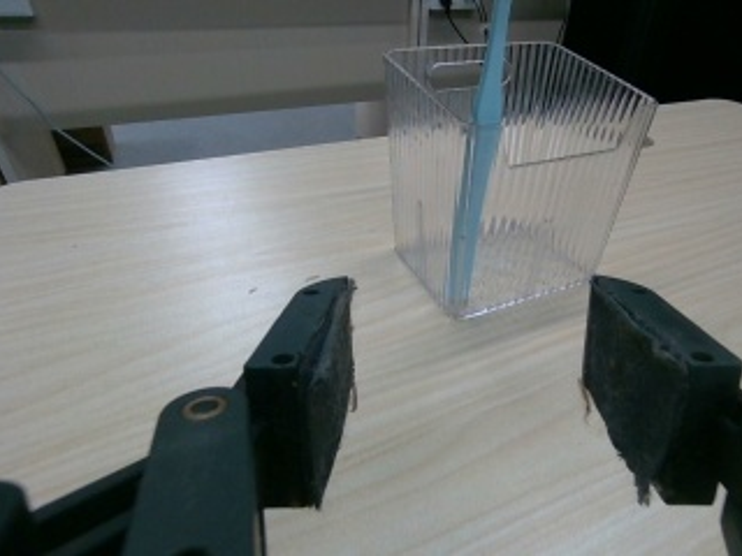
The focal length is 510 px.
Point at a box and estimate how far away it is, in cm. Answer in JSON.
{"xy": [513, 174], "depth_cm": 21.9}
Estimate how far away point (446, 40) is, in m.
1.559
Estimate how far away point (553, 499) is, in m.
0.184
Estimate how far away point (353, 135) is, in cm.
222.8
